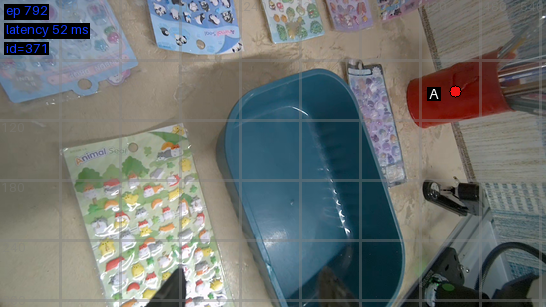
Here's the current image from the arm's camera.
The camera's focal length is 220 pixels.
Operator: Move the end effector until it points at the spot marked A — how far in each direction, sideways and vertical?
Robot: 316 millimeters right and 19 millimeters up
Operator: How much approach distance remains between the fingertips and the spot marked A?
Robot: roughly 279 millimeters
